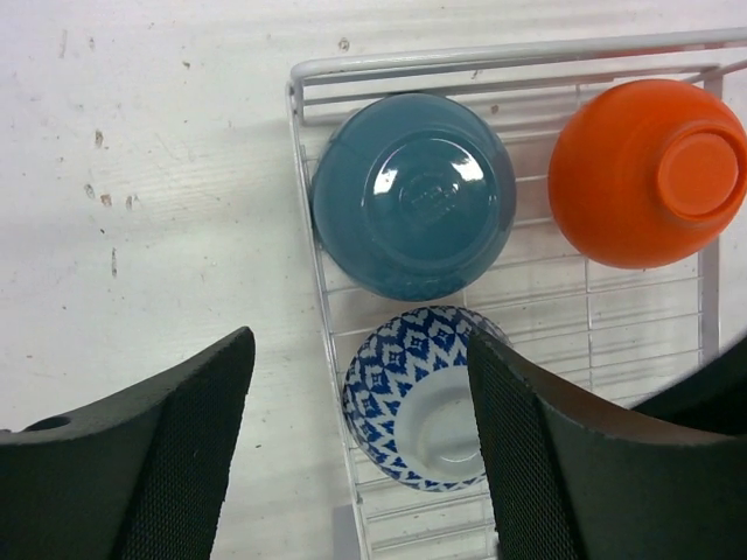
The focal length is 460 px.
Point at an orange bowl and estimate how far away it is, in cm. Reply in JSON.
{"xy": [647, 180], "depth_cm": 23.0}
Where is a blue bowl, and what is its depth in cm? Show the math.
Pixel: (413, 186)
Edges: (342, 269), (486, 125)
Size in the image = sqrt((486 - 342)^2 + (269 - 125)^2) = 204 px
True size ≈ 10.5 cm
Depth = focal length * true size / size in the image = 460 * 10.5 / 204 = 23.7 cm
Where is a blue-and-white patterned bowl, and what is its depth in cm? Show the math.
Pixel: (409, 411)
Edges: (405, 484), (433, 307)
Size in the image = sqrt((433 - 405)^2 + (484 - 307)^2) = 179 px
True size ≈ 10.2 cm
Depth = focal length * true size / size in the image = 460 * 10.2 / 179 = 26.2 cm
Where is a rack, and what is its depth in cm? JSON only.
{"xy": [621, 333], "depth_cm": 35.6}
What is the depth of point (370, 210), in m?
0.223
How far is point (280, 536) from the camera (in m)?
0.348
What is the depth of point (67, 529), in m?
0.064
